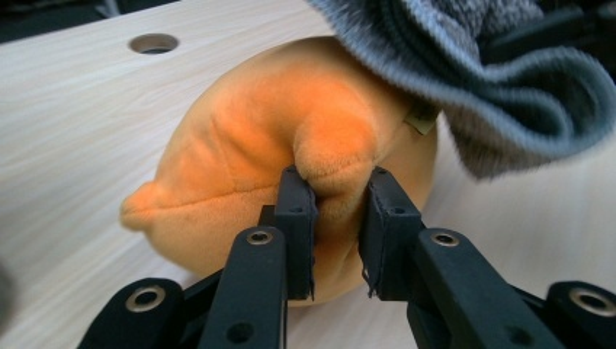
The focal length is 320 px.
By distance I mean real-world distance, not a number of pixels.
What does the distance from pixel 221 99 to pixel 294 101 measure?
28 mm

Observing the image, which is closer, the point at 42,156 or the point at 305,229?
the point at 305,229

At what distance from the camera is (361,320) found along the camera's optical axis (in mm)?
161

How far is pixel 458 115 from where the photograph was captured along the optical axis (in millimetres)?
113

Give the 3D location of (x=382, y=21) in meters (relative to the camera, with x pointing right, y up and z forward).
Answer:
(0.027, 0.055, 0.112)

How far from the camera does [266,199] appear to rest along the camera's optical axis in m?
0.11

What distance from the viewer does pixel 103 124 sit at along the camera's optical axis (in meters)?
0.24

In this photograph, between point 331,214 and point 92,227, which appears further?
point 92,227

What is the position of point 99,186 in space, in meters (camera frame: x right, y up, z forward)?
(-0.132, -0.008, 0.200)

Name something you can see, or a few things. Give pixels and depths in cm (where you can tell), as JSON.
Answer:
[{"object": "plush toy", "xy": [291, 146]}, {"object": "cloth", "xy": [480, 87], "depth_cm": 10.2}]

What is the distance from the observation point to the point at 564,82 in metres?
0.10

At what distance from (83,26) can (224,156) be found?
0.36 metres

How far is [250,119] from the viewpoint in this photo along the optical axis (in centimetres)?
11.8

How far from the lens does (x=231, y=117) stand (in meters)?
0.12

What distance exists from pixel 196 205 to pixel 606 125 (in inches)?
5.29

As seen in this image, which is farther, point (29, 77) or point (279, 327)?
point (29, 77)

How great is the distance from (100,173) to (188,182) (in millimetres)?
132

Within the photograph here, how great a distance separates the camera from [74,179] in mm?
201
